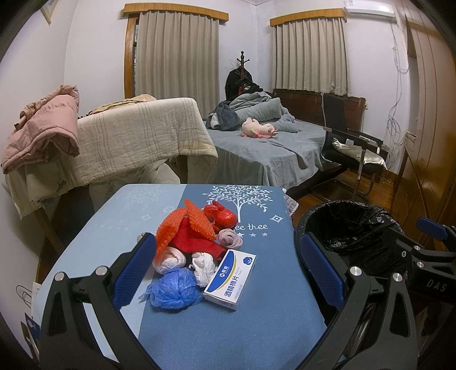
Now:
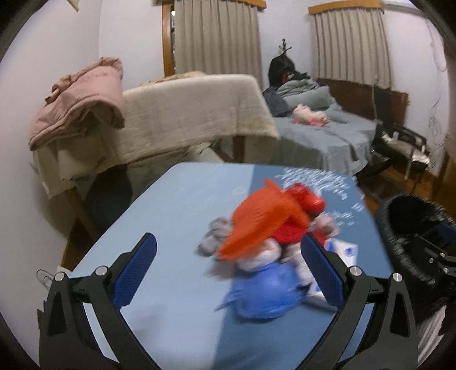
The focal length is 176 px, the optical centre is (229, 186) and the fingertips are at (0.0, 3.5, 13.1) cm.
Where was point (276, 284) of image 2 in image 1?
[175, 283]
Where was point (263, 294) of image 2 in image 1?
[164, 290]
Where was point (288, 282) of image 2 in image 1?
[184, 282]
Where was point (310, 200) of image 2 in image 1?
[223, 215]
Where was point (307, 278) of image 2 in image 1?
[202, 280]
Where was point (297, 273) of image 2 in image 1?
[195, 276]
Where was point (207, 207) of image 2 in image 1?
[141, 224]
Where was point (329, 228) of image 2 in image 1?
[229, 240]
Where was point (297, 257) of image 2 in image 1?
[195, 263]
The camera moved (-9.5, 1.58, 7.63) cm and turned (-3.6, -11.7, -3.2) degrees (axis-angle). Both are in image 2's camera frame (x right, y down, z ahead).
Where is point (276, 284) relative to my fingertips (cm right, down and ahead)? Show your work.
In image 1: (175, 283)
Lens distortion: too large to triangulate
Depth: about 17.6 cm
Right of the camera: about 5.4 cm
Down from the camera: about 11.3 cm
Offset = (right, down, depth) - fingertips = (5.4, 11.3, 17.6) - (0.0, 3.5, 13.1) = (5.4, 7.8, 4.5) cm
Between the fingers? no
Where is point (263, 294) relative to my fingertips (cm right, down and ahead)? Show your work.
In image 1: (164, 290)
Lens distortion: too large to triangulate
Depth: about 16.2 cm
Right of the camera: about 3.7 cm
Down from the camera: about 11.6 cm
Offset = (right, down, depth) - fingertips = (3.7, 11.6, 16.2) - (0.0, 3.5, 13.1) = (3.7, 8.1, 3.1) cm
Between the fingers? no
